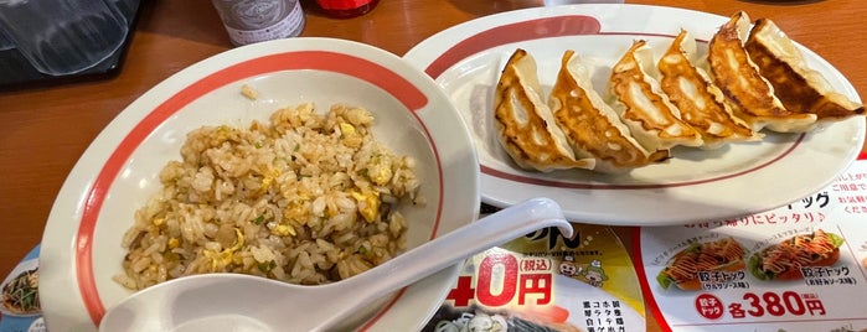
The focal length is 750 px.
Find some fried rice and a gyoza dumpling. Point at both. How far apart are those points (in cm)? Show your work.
Fried rice: pixel (275, 201), depth ~ 40.7 cm
Gyoza dumpling: pixel (530, 120), depth ~ 44.9 cm
Difference across the image ~ 15.1 cm
Depth difference = 44.9 - 40.7 = 4.2 cm
Distance = sqrt(difference across the image**2 + depth difference**2) = sqrt(15.1**2 + 4.2**2) = 15.7 cm
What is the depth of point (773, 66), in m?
0.463
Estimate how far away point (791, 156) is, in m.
0.430
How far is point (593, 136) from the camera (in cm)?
43.7
